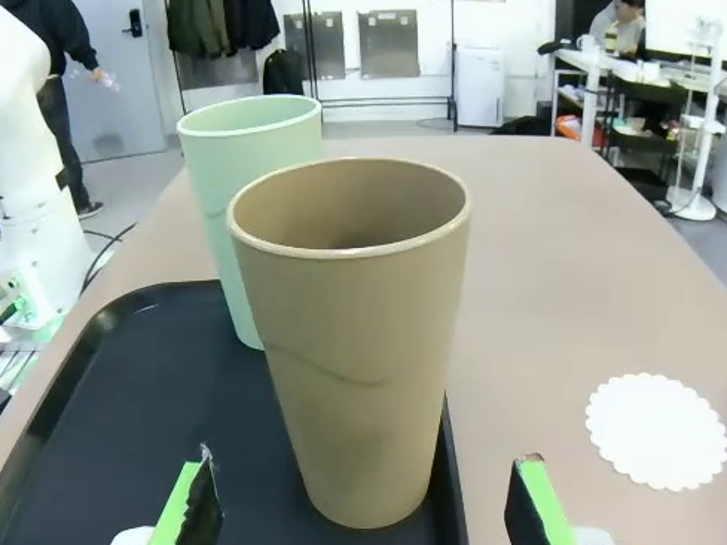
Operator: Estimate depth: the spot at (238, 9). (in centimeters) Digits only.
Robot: 329.5
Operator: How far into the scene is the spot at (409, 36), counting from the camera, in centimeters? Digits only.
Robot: 370.2
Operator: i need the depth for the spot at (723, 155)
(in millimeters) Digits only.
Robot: 2427
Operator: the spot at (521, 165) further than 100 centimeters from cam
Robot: Nope
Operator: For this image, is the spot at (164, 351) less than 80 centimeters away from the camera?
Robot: Yep
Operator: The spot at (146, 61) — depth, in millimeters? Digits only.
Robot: 3420
